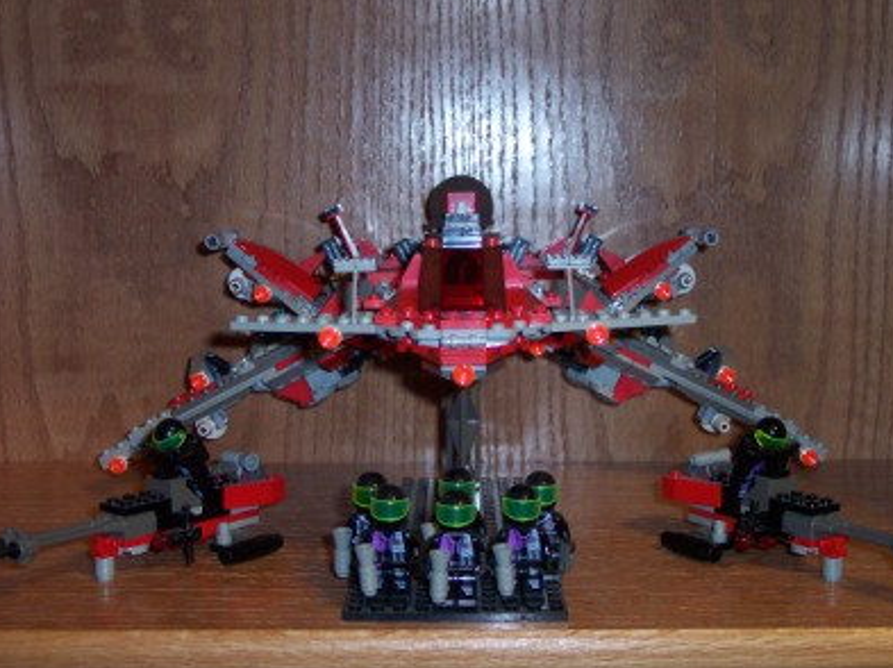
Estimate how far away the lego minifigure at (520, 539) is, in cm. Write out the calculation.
Endpoints: (521, 483), (533, 610)
Physical size: about 4.7 cm
Size in the image = sqrt((533 - 521)^2 + (610 - 483)^2) = 128 px
Focal length: about 1500 px
Distance from the camera = focal length * physical size / size in the image = 1500 * 4.7 / 128 = 55.1 cm
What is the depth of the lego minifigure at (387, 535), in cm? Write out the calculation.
Endpoints: (385, 483), (385, 598)
Physical size: about 4.2 cm
Size in the image = 598 - 483 = 115 px
Distance from the camera = focal length * physical size / size in the image = 1500 * 4.2 / 115 = 54.8 cm
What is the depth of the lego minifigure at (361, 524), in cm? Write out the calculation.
Endpoints: (375, 471), (334, 575)
Physical size: about 4.3 cm
Size in the image = sqrt((375 - 334)^2 + (575 - 471)^2) = 112 px
Distance from the camera = focal length * physical size / size in the image = 1500 * 4.3 / 112 = 57.6 cm
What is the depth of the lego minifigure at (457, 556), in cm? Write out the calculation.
Endpoints: (454, 489), (454, 608)
Physical size: about 4.3 cm
Size in the image = 608 - 489 = 119 px
Distance from the camera = focal length * physical size / size in the image = 1500 * 4.3 / 119 = 54.2 cm
